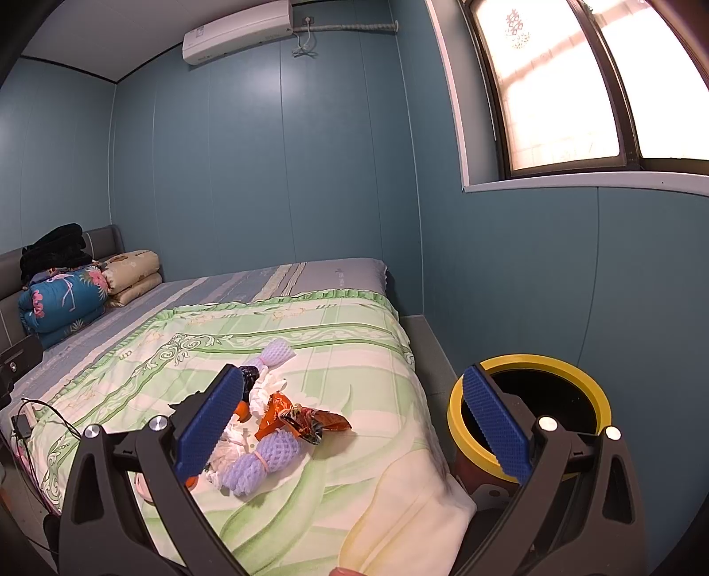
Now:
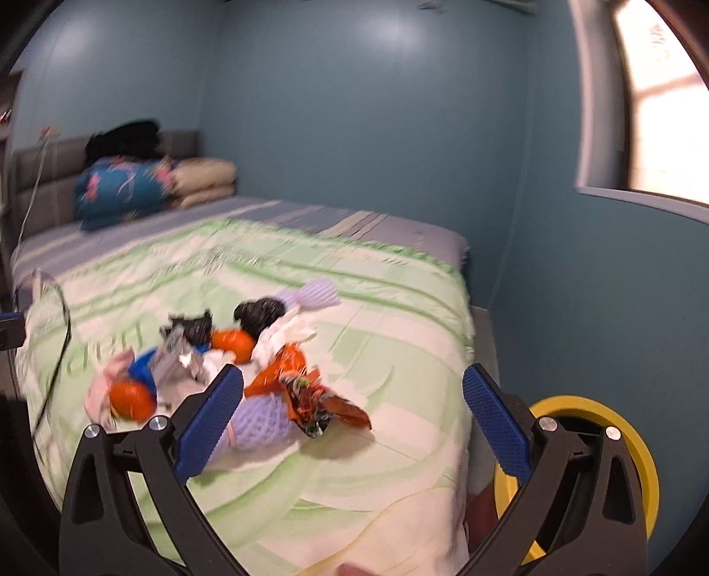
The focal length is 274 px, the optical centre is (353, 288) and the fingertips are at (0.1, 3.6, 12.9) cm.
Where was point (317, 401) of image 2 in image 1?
[310, 417]
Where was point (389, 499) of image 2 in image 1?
[383, 467]
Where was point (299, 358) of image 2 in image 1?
[285, 400]
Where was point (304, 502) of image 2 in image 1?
[329, 487]
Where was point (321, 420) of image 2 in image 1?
[318, 430]
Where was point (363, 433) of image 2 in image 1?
[347, 433]
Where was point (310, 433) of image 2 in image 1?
[314, 442]
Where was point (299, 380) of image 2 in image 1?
[293, 410]
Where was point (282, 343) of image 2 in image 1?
[267, 395]
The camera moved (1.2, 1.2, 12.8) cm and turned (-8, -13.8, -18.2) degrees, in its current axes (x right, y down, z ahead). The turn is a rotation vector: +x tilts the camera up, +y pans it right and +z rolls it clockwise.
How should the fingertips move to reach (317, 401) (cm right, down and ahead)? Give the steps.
In image 1: (310, 417)
Lens distortion: too large to triangulate
Estimated depth ≈ 20.6 cm
Right of the camera ≈ -2.9 cm
Down from the camera ≈ 9.1 cm
From the fingertips = (right, down, depth) - fingertips = (-2.9, 9.1, 20.6) - (0.1, 3.6, 12.9) = (-3.0, 5.5, 7.7) cm
Is that point where the fingertips would close? no
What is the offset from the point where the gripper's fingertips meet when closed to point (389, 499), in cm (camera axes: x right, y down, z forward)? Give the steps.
In image 1: (383, 467)
Lens distortion: too large to triangulate
Estimated depth ≈ 18.7 cm
Right of the camera ≈ 3.1 cm
Down from the camera ≈ 18.7 cm
From the fingertips = (right, down, depth) - fingertips = (3.1, 18.7, 18.7) - (0.1, 3.6, 12.9) = (3.0, 15.1, 5.8) cm
Is that point where the fingertips would close? no
